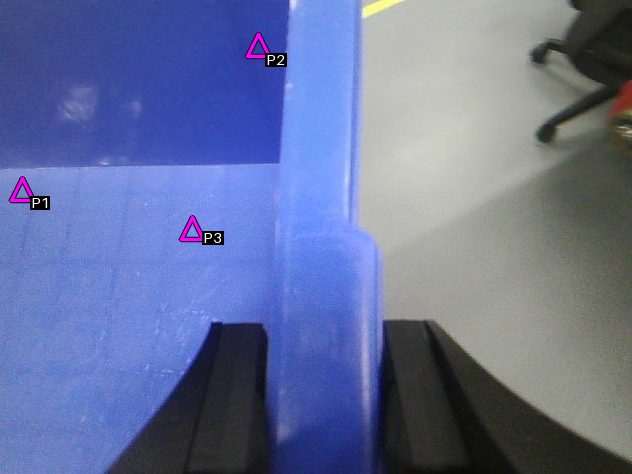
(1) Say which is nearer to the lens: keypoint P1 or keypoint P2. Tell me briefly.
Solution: That's keypoint P2.
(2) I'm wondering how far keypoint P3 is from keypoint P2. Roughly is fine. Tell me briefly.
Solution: Just about 11 cm.
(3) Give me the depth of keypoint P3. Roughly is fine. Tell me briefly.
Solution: 28 cm from the camera.
